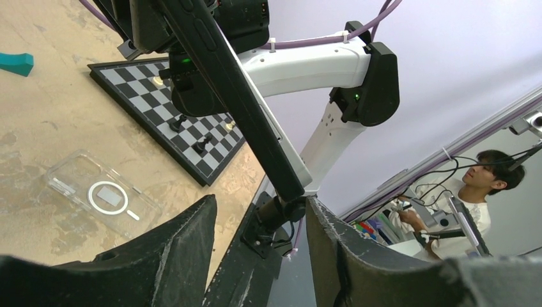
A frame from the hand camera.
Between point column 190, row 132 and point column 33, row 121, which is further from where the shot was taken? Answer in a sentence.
I'd go with point column 190, row 132.
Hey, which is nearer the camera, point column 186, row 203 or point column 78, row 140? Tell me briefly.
Going with point column 78, row 140.
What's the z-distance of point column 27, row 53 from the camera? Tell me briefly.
About 17.3 inches from the camera.
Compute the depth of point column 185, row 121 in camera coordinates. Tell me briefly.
Roughly 22.5 inches from the viewpoint.
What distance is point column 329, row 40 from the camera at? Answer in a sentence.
Point column 329, row 40 sits about 13.4 inches away.
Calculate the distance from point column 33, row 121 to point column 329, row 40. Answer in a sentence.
It's about 16.4 inches.
